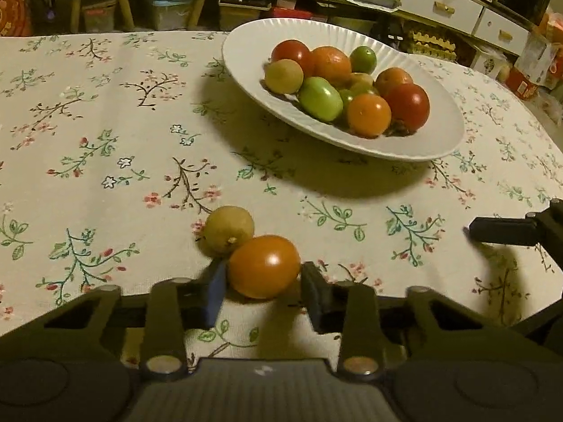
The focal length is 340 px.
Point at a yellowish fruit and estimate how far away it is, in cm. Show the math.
Position in the image: (229, 224)
Edge pixels: (206, 242), (249, 213)
Span in the image = √((249 − 206)² + (242 − 213)²) = 52 px
Actual span ≈ 2.7 cm
Distance from the camera = focal length × actual span / span in the image = 340 × 2.7 / 52 = 17.7 cm
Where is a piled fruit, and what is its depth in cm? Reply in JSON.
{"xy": [314, 81], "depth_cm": 22.8}
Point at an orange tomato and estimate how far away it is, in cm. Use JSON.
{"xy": [368, 111], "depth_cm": 21.8}
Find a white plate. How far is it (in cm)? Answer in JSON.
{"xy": [249, 46], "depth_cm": 26.2}
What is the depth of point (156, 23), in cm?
105.1
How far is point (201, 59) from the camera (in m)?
0.301
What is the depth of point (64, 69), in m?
0.262
